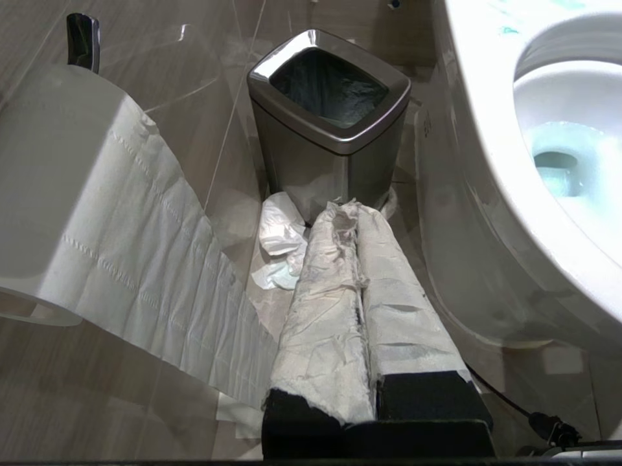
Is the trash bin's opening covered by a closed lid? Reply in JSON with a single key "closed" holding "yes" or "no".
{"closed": "no"}
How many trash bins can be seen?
There is one trash bin in view.
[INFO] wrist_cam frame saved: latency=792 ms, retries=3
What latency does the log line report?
The log line reports a latency of 792 ms.
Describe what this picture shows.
A gripper with wrapped, worn pale fingers reaches down in a bathroom, between a hanging roll of toilet paper on the left and a white toilet on the right, with a metallic bin and some crumpled paper on the floor ahead.
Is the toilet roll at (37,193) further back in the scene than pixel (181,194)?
No
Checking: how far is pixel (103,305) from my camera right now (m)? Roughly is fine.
0.19 m
